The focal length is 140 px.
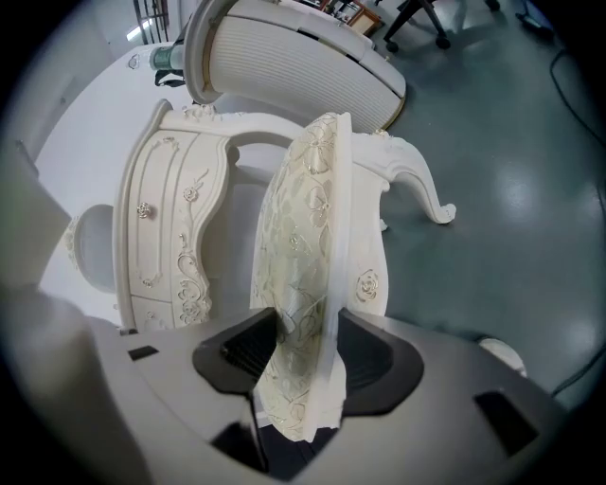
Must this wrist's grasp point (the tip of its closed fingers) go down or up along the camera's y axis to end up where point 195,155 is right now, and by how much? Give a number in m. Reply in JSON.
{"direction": "up", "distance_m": 0.239}

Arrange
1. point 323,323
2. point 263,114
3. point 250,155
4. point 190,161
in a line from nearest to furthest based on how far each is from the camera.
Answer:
1. point 323,323
2. point 190,161
3. point 263,114
4. point 250,155

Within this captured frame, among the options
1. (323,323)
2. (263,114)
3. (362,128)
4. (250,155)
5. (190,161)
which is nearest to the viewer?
(323,323)

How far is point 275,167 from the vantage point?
705 millimetres

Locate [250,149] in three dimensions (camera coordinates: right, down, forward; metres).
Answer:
(-0.290, -0.485, 0.641)

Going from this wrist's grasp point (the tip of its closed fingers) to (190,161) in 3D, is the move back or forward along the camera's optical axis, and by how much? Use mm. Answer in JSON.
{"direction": "forward", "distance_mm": 123}

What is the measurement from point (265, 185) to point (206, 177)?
0.452 m

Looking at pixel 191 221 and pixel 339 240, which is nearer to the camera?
pixel 339 240

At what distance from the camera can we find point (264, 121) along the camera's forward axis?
0.283m

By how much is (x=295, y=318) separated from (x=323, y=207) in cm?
7.3

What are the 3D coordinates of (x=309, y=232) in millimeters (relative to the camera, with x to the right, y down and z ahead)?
(2, -7, 94)

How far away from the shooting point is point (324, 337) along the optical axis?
0.082 meters

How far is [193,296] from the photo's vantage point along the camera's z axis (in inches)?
10.16

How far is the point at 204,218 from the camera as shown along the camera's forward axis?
0.259 metres

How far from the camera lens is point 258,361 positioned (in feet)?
0.225

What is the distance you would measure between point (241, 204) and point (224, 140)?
0.411m

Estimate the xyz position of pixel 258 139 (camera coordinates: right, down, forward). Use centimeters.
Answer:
(-12.5, -26.7, 31.6)

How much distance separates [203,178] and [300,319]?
0.317 meters

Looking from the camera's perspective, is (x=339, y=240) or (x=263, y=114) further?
(x=263, y=114)

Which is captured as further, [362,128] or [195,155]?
[362,128]

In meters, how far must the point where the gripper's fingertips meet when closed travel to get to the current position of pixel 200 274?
0.281

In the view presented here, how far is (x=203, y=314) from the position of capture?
0.270 m

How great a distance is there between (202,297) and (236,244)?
417 mm

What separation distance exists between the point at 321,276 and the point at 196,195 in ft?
0.985

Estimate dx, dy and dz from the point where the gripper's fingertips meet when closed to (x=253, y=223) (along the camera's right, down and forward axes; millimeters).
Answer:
(-260, -152, 588)

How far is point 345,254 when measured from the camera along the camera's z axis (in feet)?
0.287

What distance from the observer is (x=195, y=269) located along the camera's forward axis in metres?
0.260
